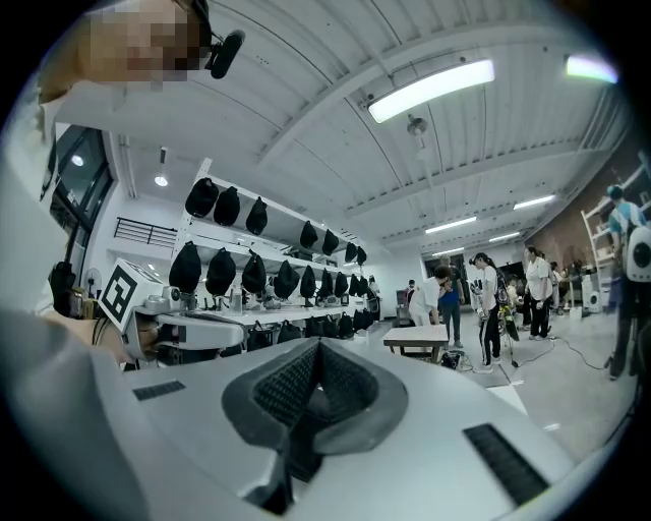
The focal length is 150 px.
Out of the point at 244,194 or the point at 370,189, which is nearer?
the point at 244,194

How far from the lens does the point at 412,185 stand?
7.389 ft

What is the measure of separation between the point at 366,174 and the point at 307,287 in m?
1.975

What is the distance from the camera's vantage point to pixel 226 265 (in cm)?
71.7

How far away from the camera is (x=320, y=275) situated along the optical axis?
5.029ft

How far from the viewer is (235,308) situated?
800 millimetres

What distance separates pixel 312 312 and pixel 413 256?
14.977 ft

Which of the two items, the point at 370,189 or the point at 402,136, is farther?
the point at 370,189

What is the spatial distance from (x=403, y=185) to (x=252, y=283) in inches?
107.57

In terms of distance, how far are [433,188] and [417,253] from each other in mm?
2964

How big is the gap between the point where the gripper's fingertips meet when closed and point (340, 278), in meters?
1.461

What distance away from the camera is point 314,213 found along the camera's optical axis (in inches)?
123.11

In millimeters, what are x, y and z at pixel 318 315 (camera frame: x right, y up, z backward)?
(-47, -456, -1253)

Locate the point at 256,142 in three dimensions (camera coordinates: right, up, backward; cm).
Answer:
(-81.9, 144.1, -150.7)

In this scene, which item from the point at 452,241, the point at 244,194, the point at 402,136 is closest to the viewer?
the point at 244,194

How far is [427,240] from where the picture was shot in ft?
14.901

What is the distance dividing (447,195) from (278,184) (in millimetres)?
3201

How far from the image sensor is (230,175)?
1.904 meters

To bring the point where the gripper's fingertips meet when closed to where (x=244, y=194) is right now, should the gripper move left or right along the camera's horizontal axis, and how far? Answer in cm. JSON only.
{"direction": "left", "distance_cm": 54.3}

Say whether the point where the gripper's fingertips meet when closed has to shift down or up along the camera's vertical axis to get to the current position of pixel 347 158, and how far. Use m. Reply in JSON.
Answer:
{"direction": "up", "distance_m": 1.459}

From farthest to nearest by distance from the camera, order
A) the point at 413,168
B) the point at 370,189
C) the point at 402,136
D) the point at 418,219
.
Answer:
the point at 418,219
the point at 370,189
the point at 413,168
the point at 402,136

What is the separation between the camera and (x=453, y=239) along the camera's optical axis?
4327mm

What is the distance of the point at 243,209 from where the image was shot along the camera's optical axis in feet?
3.640

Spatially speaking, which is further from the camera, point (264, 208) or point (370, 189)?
point (370, 189)

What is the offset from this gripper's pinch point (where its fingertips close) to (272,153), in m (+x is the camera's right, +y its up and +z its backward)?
(-0.586, 1.284, -1.379)

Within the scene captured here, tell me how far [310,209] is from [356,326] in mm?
2324

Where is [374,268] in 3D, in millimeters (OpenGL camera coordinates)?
(1786, -228, -5309)
